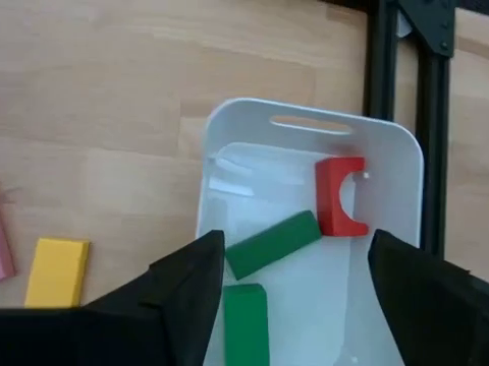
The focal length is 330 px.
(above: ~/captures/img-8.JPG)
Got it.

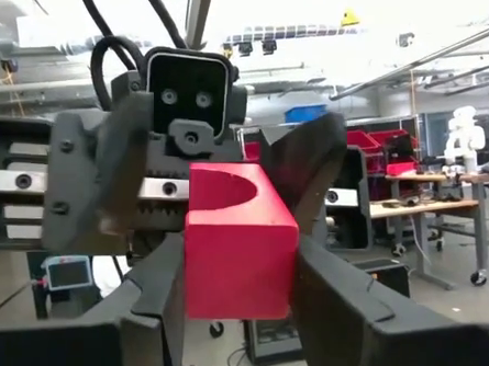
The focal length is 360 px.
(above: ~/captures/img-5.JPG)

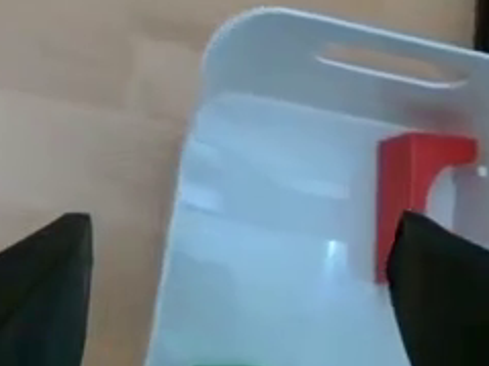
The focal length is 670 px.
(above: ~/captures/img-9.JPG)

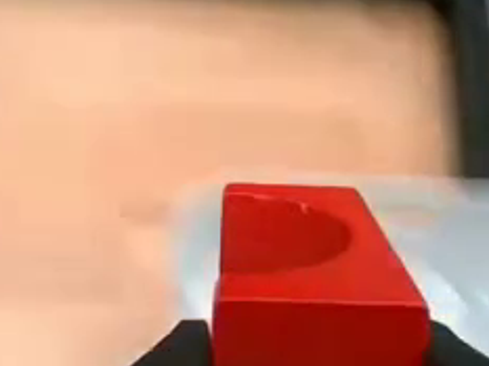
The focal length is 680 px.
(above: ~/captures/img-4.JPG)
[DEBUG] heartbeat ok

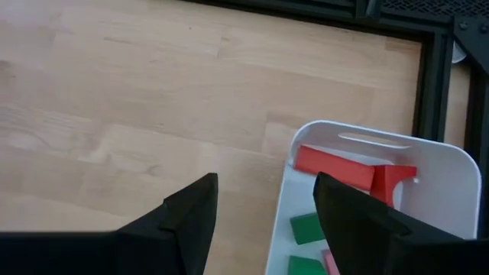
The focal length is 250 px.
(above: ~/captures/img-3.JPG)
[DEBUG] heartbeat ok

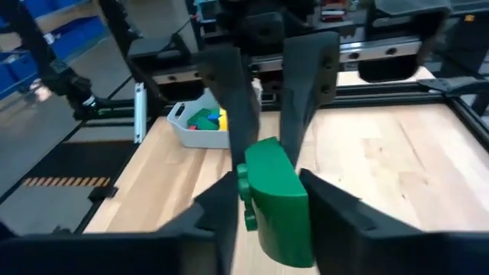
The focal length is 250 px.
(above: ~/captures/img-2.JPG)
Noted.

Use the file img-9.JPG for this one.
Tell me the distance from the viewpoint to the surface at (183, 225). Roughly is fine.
27 cm

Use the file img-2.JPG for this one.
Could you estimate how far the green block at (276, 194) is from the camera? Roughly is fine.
9 cm

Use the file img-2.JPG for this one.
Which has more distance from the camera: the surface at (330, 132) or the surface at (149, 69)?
the surface at (330, 132)

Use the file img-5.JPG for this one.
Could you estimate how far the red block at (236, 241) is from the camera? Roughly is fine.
9 cm

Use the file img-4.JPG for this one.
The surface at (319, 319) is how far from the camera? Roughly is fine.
9 cm

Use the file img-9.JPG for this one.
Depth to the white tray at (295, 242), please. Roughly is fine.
28 cm

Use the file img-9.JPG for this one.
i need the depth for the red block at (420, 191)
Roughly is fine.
27 cm

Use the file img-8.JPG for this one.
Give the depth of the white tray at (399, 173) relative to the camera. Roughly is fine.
22 cm

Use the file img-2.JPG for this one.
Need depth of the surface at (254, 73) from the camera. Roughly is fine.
17 cm

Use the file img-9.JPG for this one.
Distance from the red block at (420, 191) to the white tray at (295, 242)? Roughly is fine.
5 cm

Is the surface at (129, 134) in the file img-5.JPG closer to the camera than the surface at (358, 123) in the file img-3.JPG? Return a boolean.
true

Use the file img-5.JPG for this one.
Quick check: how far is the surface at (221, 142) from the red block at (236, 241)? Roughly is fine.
11 cm

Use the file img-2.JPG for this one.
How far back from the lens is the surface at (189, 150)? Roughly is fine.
58 cm

